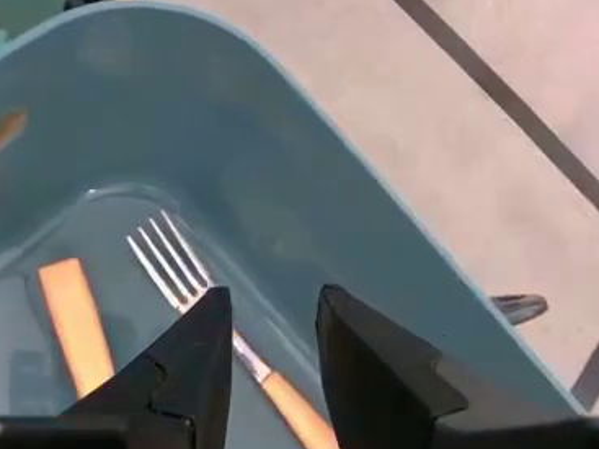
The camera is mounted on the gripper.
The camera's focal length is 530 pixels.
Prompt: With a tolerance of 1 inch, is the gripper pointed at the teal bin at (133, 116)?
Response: no

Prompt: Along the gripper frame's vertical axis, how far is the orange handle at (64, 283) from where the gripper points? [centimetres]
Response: 5.4 down

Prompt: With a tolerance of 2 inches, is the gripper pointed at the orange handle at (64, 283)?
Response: no

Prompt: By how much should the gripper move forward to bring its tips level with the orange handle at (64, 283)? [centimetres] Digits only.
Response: 11.2

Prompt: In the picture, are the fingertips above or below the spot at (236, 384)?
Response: above

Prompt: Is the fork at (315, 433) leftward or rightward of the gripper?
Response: right

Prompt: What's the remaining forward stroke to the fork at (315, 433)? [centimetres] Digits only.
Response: 9.9

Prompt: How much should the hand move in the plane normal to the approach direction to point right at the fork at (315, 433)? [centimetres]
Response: 3.0 right; 12.6 down

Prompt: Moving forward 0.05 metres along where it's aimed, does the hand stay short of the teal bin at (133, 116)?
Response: yes

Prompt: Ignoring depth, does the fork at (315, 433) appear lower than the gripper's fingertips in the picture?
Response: yes

